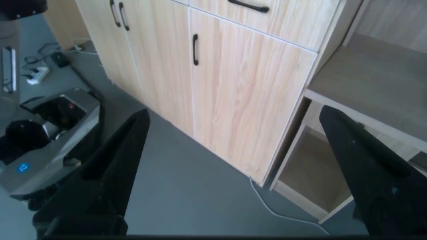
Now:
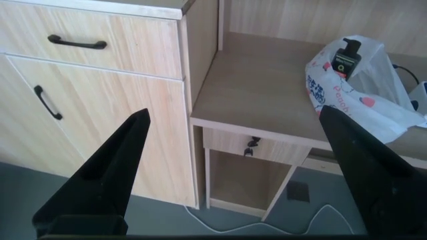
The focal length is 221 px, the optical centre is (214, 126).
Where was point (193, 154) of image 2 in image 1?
[288, 126]
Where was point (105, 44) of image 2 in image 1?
[267, 9]
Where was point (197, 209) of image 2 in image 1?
[261, 186]
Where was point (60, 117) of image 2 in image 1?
[196, 63]
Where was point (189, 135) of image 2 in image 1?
[296, 104]
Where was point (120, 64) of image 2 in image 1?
[271, 28]
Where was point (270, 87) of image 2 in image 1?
[388, 88]
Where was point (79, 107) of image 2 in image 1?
[216, 58]
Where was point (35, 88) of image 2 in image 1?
[193, 35]
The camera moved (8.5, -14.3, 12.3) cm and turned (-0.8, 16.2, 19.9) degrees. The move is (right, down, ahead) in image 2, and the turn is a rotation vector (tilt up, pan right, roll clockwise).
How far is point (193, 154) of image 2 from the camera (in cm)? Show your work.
In image 1: (288, 126)
Lens distortion: small
Corrected for the turn = (288, 126) rotated by (0.8, -16.2, -19.9) degrees = (219, 110)
Disparity in y = 110 - 154 = -44 px
Pixels from centre = 110 - 126 = -16 px
Depth = (focal length * move down - pixels from centre * move ahead) / disparity = (221 * (-14.3) - (-16) * 12.3) / (-44) = (-3160.3 - (-196.8)) / (-44) = -2963.5 / (-44) = 67.4 cm
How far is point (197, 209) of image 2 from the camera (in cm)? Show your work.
In image 1: (261, 186)
Lens distortion: small
Corrected for the turn = (261, 186) rotated by (0.8, -16.2, -19.9) degrees = (215, 173)
Disparity in y = 173 - 209 = -36 px
Pixels from centre = 173 - 126 = 47 px
Depth = (focal length * move down - pixels from centre * move ahead) / disparity = (221 * (-14.3) - 47 * 12.3) / (-36) = (-3160.3 - 578.1) / (-36) = -3738.4 / (-36) = 103.8 cm
